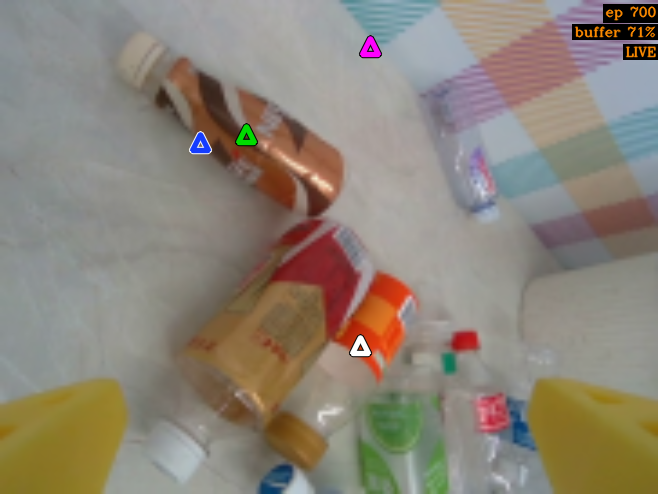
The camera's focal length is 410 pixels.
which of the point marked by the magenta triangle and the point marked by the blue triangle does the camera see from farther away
the point marked by the magenta triangle

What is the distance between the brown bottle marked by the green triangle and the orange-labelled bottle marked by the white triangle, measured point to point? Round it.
~0.16 meters

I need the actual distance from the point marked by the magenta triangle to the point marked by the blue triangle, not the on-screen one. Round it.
~0.29 meters

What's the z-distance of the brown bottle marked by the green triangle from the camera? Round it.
~0.26 meters

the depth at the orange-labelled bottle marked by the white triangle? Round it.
~0.28 meters

